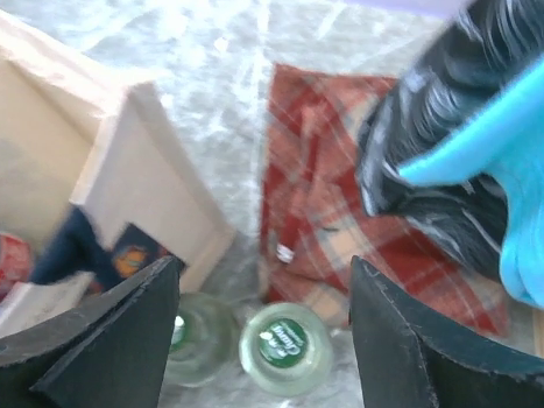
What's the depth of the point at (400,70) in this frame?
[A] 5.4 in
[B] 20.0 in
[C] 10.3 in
B
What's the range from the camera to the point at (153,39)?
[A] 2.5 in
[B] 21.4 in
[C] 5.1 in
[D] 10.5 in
B
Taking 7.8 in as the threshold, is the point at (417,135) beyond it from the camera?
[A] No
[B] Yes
B
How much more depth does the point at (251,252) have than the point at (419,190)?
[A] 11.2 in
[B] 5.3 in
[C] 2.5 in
B
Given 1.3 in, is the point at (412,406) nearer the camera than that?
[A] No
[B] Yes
A
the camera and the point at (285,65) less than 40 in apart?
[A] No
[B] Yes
B
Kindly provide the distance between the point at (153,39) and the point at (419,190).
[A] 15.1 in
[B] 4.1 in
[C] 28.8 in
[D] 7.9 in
A
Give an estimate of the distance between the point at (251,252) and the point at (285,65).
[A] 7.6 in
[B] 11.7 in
A
